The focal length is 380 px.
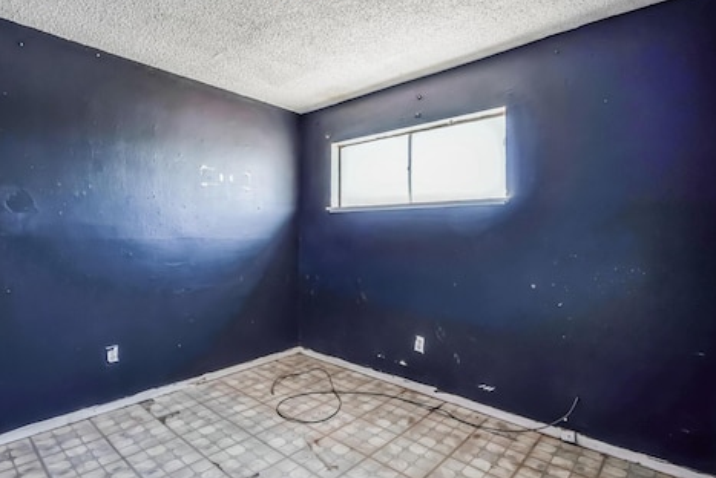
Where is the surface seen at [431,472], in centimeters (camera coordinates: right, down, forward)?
(34, 114, 191)

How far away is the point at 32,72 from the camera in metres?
1.99

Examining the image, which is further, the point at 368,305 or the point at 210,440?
the point at 368,305

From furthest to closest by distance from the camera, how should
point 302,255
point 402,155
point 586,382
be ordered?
point 302,255 > point 402,155 > point 586,382

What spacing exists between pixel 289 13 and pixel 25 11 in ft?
4.64

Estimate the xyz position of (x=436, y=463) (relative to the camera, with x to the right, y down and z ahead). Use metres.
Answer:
(0.38, 1.14, 1.99)

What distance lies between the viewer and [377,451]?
208 centimetres

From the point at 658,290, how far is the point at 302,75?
2536 mm

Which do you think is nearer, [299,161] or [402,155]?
[402,155]

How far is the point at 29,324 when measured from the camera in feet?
6.52

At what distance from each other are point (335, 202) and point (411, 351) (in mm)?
1445

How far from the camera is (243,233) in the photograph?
3.17 metres

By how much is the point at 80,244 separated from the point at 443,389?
2.62 meters

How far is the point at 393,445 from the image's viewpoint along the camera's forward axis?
214cm

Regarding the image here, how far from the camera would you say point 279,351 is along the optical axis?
11.5 ft

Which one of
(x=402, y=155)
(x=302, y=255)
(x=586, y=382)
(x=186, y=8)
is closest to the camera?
(x=186, y=8)

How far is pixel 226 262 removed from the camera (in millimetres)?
3041

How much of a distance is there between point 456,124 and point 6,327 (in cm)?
308

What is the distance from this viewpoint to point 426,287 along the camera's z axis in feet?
9.38

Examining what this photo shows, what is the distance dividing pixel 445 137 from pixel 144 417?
2.78 m

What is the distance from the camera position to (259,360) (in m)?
3.29

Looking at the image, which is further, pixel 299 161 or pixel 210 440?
pixel 299 161

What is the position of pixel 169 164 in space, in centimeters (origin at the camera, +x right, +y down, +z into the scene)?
(-141, -55, 265)
